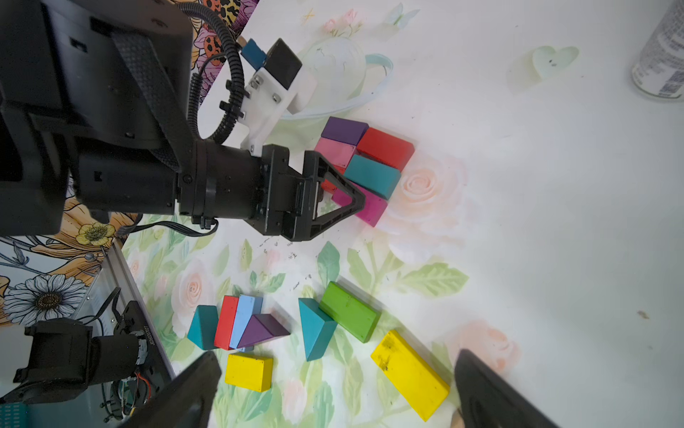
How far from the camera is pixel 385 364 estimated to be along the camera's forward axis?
0.210 meters

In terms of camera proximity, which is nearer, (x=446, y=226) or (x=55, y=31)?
(x=55, y=31)

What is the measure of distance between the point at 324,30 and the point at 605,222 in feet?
1.431

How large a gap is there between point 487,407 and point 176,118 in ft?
0.625

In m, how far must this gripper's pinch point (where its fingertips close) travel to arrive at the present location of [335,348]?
0.170

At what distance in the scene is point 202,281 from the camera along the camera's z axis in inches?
14.91

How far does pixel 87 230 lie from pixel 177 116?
0.603 m

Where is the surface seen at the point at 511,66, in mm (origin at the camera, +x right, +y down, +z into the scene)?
(177, -147, 241)

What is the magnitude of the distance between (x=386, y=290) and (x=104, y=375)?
41.4 cm

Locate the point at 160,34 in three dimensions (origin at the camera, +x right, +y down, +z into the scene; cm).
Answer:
(-8.6, -8.7, 11.8)

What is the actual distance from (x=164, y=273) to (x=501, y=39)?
0.584 metres

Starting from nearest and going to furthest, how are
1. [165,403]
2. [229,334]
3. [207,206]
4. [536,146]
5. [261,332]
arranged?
[165,403] → [207,206] → [536,146] → [261,332] → [229,334]

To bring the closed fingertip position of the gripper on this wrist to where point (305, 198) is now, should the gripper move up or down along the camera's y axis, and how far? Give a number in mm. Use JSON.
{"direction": "up", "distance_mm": 69}

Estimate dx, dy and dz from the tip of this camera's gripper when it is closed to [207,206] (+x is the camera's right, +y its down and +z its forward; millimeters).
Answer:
(-101, -63, 92)

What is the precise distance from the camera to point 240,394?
291 mm

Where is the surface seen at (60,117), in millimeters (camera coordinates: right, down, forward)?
(-142, -51, 123)

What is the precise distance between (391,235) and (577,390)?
0.552ft

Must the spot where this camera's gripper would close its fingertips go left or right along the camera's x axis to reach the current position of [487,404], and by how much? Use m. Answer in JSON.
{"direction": "right", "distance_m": 0.046}

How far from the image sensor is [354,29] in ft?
1.206

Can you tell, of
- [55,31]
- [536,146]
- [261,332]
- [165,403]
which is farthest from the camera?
[261,332]

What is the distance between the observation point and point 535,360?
0.580 ft

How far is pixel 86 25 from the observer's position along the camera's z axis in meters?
0.104

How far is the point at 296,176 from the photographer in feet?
0.649

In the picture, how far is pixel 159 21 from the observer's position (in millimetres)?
123

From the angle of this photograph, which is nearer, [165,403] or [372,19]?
[165,403]

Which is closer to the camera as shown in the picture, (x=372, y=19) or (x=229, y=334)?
(x=229, y=334)

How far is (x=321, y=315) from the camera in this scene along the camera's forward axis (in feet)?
0.788
